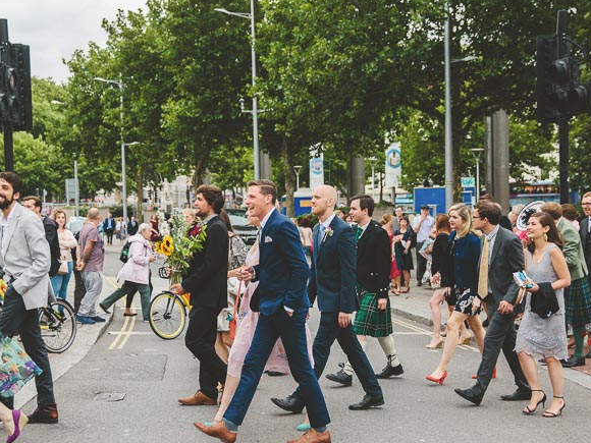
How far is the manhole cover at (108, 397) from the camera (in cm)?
818.8
